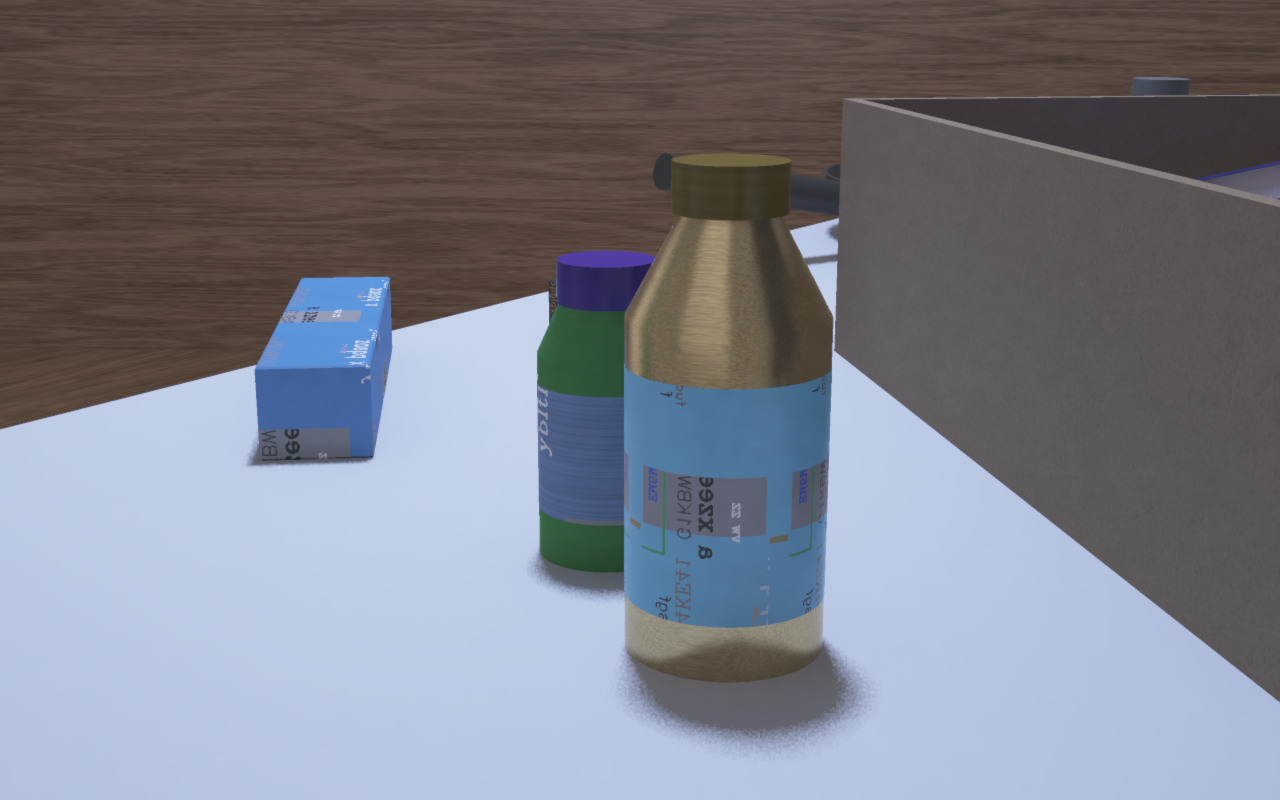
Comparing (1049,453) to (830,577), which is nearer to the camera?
(830,577)

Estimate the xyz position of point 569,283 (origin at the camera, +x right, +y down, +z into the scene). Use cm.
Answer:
(-2.1, -3.4, 46.8)

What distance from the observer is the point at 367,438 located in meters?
0.59

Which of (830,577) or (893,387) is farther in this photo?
(893,387)

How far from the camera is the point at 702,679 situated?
1.330ft

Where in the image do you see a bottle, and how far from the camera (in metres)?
[585,410], 0.467 metres

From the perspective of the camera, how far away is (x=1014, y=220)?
546mm

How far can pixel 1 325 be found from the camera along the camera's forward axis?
4.41 m

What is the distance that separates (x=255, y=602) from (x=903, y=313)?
0.32m

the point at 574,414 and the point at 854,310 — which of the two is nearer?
the point at 574,414

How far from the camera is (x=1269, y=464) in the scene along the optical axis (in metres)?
0.40

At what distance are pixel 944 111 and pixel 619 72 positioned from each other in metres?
3.50

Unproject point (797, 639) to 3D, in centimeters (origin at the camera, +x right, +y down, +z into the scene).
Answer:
(4.1, 6.2, 40.9)

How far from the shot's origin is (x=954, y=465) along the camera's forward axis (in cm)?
58.7

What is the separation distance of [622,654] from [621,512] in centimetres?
6.3

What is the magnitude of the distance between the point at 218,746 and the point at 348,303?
0.35 meters

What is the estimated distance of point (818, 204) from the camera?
0.99 metres

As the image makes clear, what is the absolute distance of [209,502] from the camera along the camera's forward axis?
1.780 ft
